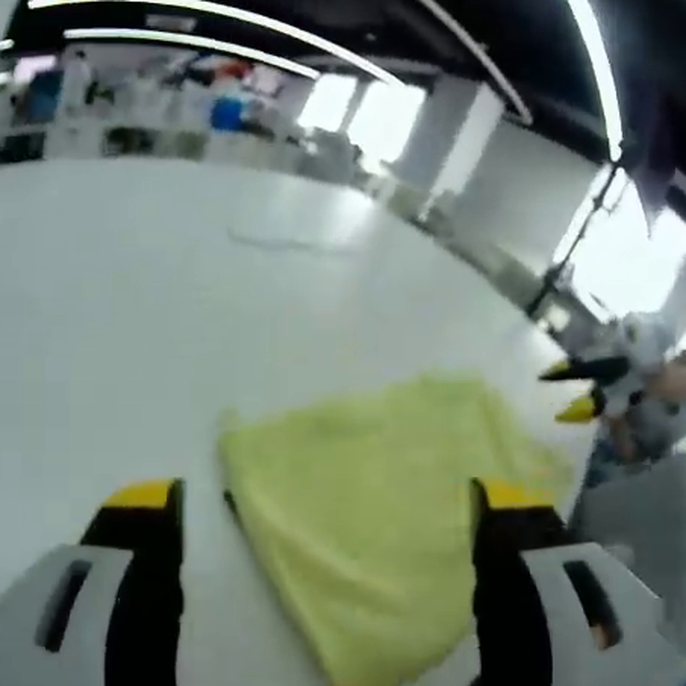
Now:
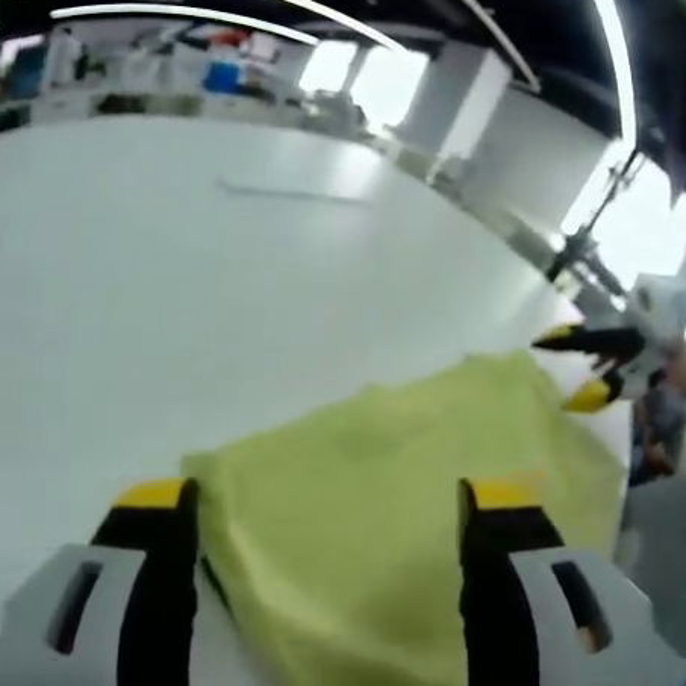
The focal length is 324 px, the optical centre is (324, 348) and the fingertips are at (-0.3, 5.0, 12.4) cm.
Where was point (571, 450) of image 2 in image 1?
[522, 454]
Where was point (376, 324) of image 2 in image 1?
[358, 351]
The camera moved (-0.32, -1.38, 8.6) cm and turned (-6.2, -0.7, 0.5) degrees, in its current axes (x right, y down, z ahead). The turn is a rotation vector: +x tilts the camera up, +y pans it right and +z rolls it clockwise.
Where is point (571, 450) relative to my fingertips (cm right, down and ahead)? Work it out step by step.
In image 1: (522, 454)
Lens distortion: too large to triangulate
Depth by eye ~ 22.7 cm
Right of the camera ~ 23.3 cm
Down from the camera ~ 9.6 cm
Offset = (right, down, depth) - fingertips = (23.3, 9.6, 22.7) - (-0.3, 5.0, 12.4) = (23.6, 4.6, 10.3) cm
Would closing now pinch that exact spot? no
